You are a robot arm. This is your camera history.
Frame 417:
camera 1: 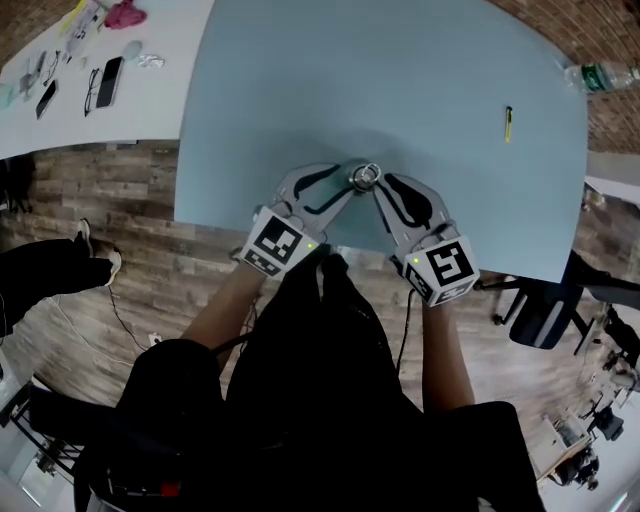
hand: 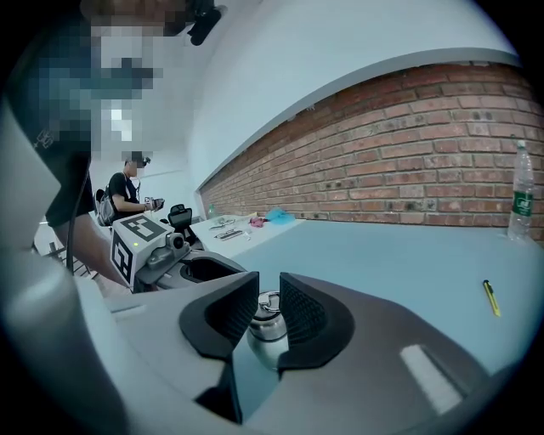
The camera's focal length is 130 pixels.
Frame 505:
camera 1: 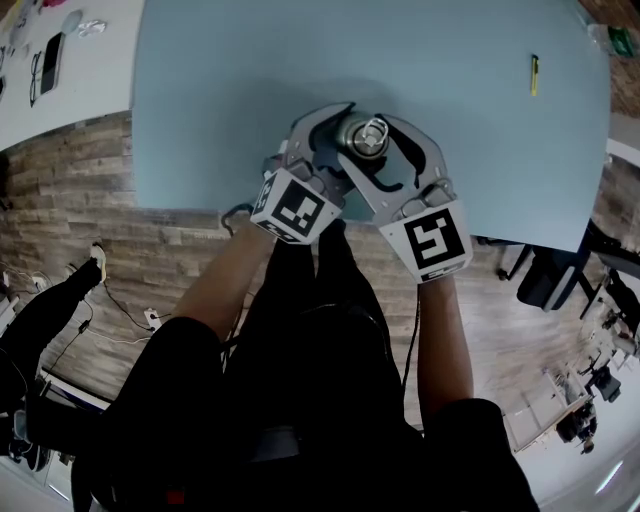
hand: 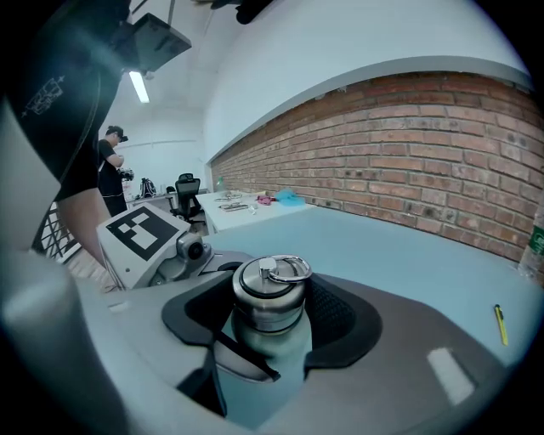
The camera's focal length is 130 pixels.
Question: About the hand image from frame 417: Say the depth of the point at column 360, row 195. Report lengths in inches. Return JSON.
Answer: {"result_in": 20.9}

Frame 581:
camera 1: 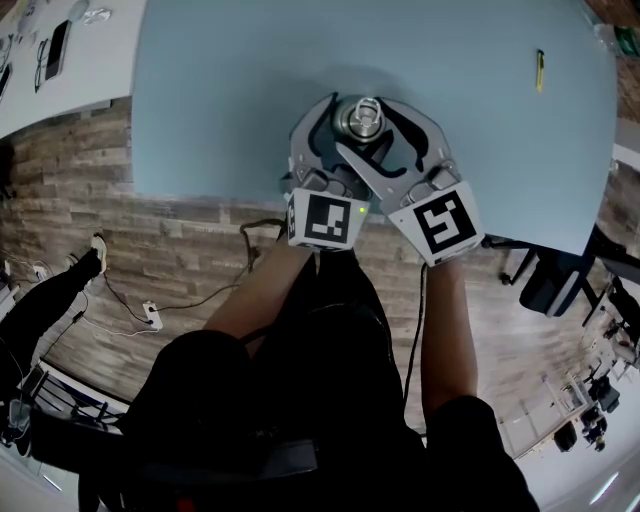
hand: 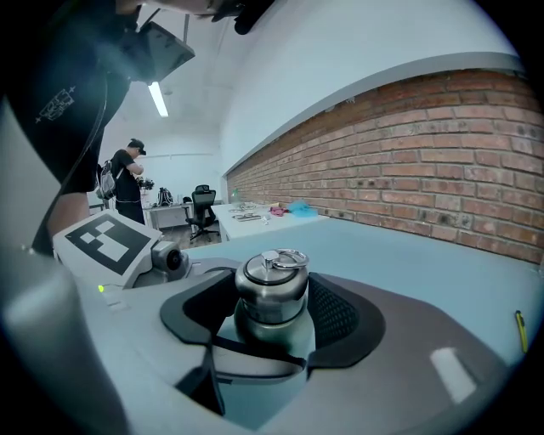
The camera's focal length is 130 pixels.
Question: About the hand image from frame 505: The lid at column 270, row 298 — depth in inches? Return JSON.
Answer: {"result_in": 2.9}

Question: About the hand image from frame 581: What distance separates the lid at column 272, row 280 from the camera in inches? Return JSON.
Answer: {"result_in": 3.0}

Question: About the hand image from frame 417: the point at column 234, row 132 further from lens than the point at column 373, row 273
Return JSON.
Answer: {"result": true}

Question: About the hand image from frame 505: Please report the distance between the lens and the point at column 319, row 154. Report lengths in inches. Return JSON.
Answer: {"result_in": 26.3}

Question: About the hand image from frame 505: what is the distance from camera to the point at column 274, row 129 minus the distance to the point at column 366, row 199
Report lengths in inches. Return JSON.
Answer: {"result_in": 15.6}

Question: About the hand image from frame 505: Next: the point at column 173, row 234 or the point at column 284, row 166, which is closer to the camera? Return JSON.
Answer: {"result": "point at column 173, row 234"}

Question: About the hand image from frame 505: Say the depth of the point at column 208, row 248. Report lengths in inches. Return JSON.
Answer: {"result_in": 5.8}

